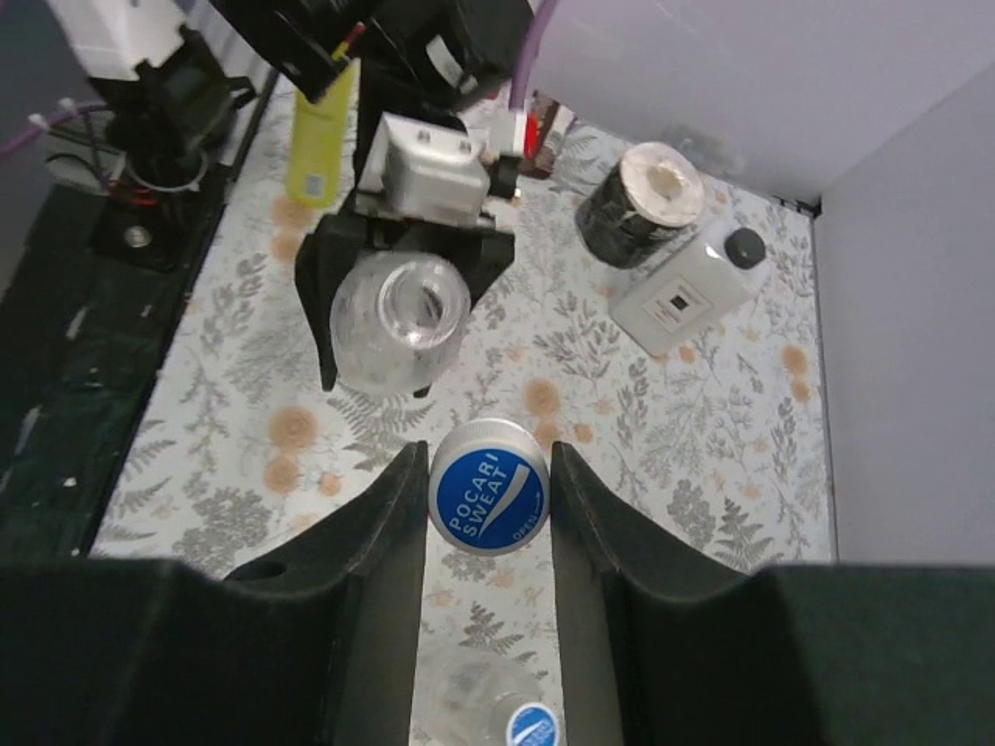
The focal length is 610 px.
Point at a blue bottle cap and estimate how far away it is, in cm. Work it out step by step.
Location: (488, 485)
Endpoints: (489, 420), (489, 555)
Size in the image = 555 - 420 = 135 px
Physical size ~ 3.1 cm
Depth = focal length * physical size / size in the image = 610 * 3.1 / 135 = 14.0 cm
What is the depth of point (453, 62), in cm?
31.1
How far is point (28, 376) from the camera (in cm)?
46.7
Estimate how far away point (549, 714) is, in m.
0.313
